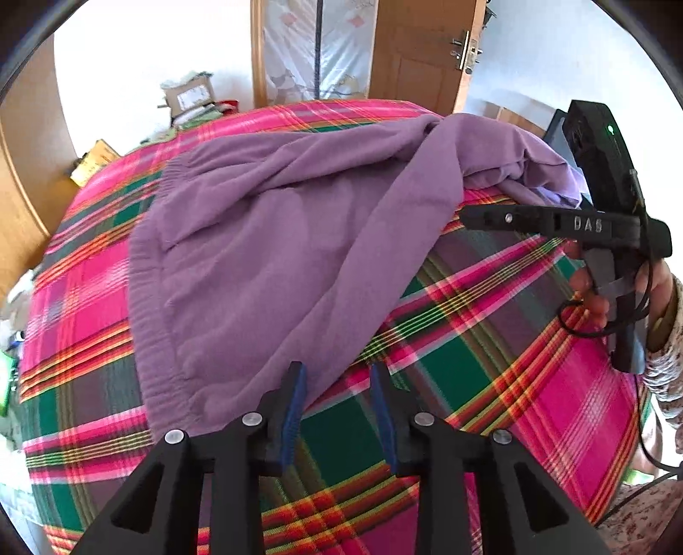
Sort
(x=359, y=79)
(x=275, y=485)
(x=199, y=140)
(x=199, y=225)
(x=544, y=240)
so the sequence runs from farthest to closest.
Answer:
(x=359, y=79)
(x=199, y=140)
(x=544, y=240)
(x=199, y=225)
(x=275, y=485)

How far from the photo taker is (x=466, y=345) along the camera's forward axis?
0.141 meters

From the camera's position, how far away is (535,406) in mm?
116

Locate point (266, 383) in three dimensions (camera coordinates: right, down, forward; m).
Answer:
(-0.036, 0.049, 0.113)

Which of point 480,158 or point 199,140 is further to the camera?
point 199,140

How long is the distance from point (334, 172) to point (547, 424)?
26.3 centimetres

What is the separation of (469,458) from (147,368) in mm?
154

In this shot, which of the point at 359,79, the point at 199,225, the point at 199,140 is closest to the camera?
the point at 199,225

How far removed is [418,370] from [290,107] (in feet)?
1.648

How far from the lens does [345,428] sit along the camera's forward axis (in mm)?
110

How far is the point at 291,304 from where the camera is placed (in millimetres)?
142

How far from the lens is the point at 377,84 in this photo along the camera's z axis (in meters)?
1.390

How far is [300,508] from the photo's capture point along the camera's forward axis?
0.272 feet

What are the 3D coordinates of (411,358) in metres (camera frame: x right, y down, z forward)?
(0.038, 0.044, 0.135)

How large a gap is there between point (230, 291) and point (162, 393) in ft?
0.232

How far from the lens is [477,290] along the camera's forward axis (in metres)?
0.169

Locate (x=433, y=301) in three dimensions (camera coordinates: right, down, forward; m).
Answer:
(0.059, 0.015, 0.161)

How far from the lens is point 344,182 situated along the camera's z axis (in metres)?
0.223

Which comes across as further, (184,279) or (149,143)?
(149,143)

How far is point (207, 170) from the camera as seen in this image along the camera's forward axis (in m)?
0.220

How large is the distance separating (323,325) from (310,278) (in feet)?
0.103

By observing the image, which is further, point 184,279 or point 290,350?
point 184,279

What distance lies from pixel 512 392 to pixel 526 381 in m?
0.015
